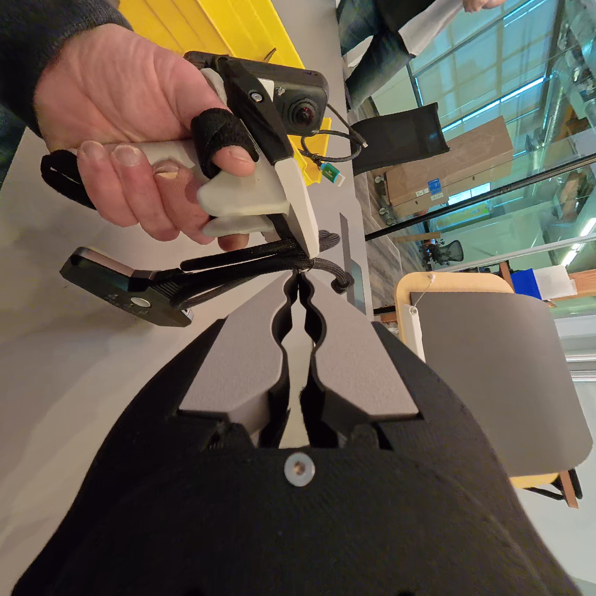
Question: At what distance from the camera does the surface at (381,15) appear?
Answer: The camera is 1230mm from the surface at (381,15).

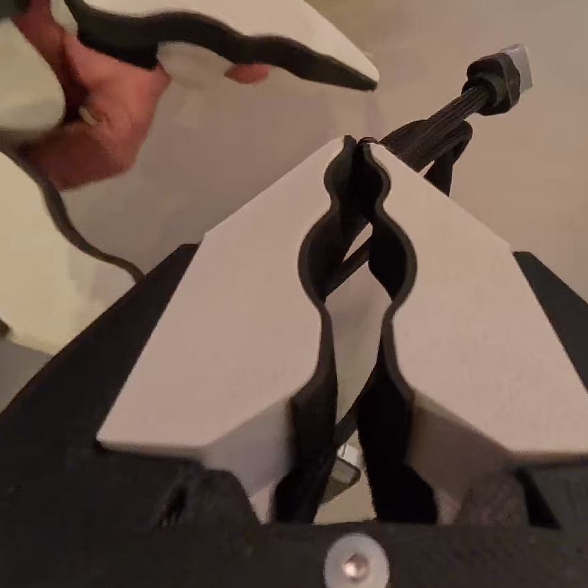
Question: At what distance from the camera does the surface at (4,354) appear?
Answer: The camera is 289mm from the surface at (4,354).

